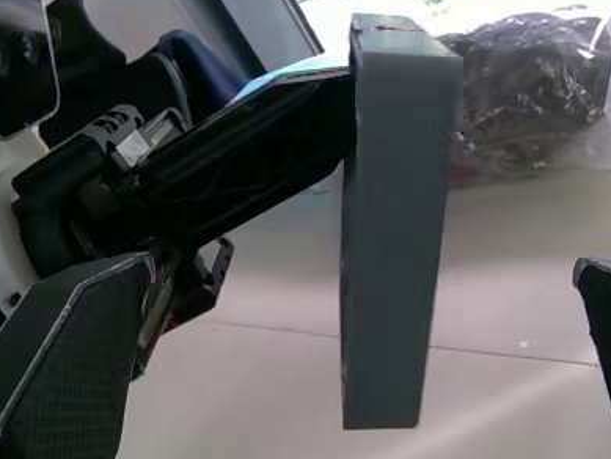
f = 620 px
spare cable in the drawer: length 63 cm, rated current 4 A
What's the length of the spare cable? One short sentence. The spare cable is 63 cm long.
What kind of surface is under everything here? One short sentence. It's a pale, smooth surface with a thin seam line running across it.
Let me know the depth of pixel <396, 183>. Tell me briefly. Roughly 5.1 inches from the viewpoint.
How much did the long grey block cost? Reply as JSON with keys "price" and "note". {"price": null, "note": "can't tell the price from a photo"}
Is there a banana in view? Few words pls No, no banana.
